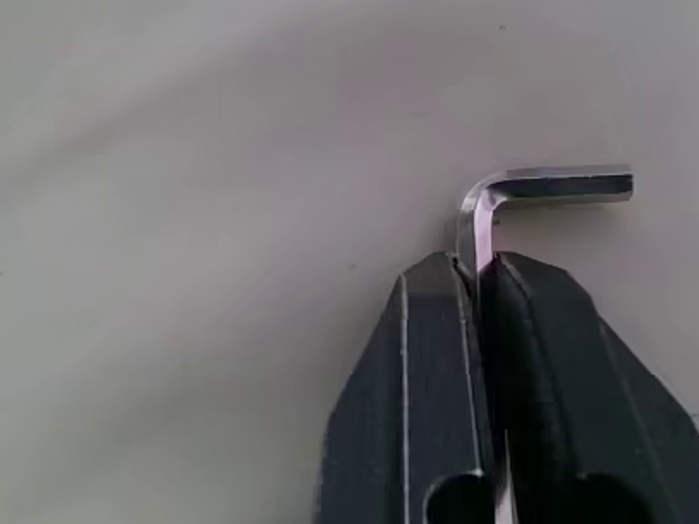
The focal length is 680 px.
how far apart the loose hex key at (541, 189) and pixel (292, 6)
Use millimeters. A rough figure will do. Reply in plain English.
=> Looks like 54 millimeters.
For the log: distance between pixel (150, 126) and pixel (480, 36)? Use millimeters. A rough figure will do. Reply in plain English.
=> My estimate is 58 millimeters.
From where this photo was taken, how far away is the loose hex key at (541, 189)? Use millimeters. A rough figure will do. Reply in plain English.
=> 105 millimeters, roughly.
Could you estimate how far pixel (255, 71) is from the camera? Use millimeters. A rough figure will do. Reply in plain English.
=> 112 millimeters from the camera.
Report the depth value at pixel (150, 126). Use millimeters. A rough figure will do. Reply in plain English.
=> It's about 111 millimeters away.
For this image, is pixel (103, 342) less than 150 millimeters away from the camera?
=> yes
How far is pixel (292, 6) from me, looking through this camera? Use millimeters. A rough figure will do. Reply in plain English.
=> The camera is 117 millimeters from pixel (292, 6).
